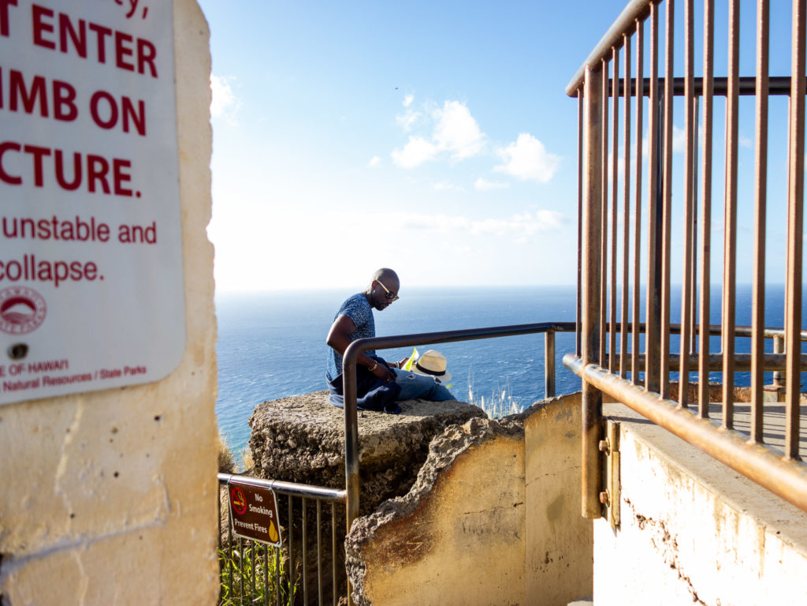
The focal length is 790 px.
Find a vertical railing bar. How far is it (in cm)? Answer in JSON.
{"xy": [593, 289], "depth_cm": 240.5}
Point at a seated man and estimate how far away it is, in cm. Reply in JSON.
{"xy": [370, 364], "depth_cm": 392.0}
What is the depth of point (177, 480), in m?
1.864
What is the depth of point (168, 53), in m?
1.836
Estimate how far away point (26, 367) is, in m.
1.688
